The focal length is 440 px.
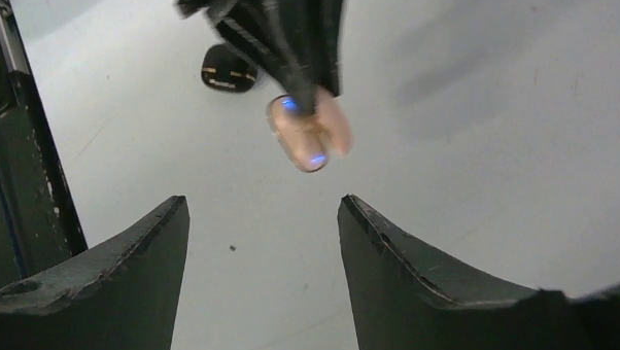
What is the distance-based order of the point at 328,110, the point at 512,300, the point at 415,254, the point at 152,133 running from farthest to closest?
the point at 152,133, the point at 328,110, the point at 415,254, the point at 512,300

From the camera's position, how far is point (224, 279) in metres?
0.393

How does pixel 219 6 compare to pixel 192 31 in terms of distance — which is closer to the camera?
pixel 219 6

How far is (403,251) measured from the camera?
97 mm

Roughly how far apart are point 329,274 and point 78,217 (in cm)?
26.2

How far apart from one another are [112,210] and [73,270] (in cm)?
37.4

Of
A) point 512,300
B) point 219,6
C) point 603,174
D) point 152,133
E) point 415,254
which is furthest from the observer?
point 152,133

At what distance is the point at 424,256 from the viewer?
9.6cm

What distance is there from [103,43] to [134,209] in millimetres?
184

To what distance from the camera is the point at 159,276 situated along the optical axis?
4.15 inches

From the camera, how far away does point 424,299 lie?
7.4 cm

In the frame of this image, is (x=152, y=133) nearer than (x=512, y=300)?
No

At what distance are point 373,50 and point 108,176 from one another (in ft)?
0.928

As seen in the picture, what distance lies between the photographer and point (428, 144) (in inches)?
14.71

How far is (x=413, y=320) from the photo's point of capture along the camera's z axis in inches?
3.18

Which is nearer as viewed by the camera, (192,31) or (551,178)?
(551,178)

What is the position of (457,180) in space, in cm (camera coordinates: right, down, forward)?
(11.7, 0.4, 36.7)

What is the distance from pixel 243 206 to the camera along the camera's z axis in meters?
0.397

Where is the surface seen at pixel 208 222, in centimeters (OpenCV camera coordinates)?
(-9.3, 4.4, 40.2)

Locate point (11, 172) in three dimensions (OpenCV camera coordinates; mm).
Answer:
(-322, -2, 447)

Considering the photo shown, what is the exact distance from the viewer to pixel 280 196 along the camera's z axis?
1.286 feet

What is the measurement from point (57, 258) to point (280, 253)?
0.760 ft

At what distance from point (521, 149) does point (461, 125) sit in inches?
1.87
